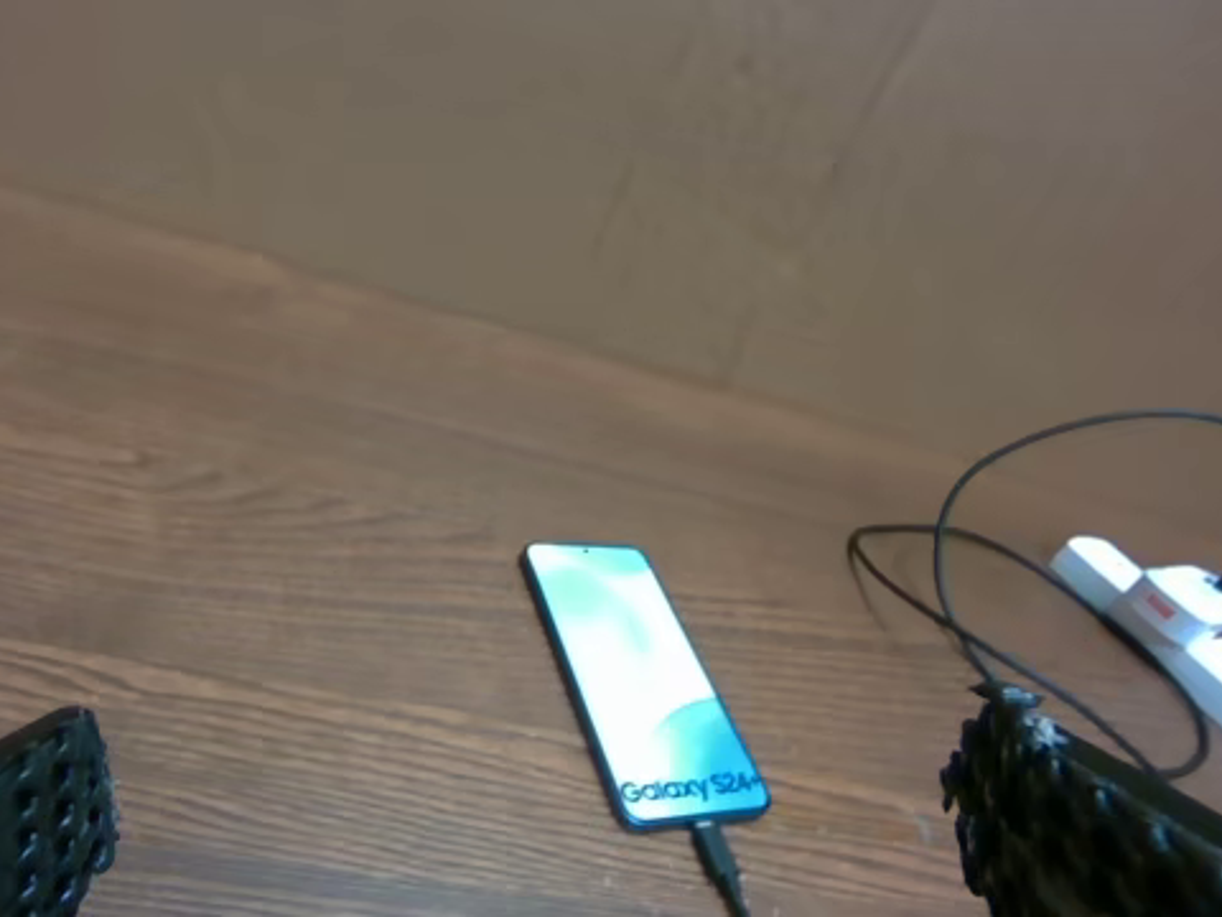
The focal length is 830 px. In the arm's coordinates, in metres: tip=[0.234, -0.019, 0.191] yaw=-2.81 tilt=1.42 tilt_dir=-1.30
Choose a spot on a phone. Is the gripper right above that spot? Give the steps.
Phone: pixel (678, 773)
Going straight down, the gripper lands: below the image
Gap right in the image ≈ 0.148 m
Gap up in the image ≈ 0.151 m
Image right, in the arm's axes = (cos(yaw), sin(yaw)) = (cos(-2.81), sin(-2.81)) = (-0.946, -0.326)
Image up, in the arm's axes = (-sin(yaw), cos(yaw)) = (0.326, -0.946)
Move = gap right × image right + gap up × image up = 0.148 × (-0.946, -0.326) + 0.151 × (0.326, -0.946) = (-0.091, -0.191) m
Target = tip + move = (0.234, -0.019) + (-0.091, -0.191) = (0.143, -0.210) m
Length of the move = √((-0.091)² + (-0.191)²) = 0.212 m
Lined up (within 0.02 m)? 0.212 ≥ 0.02, so no
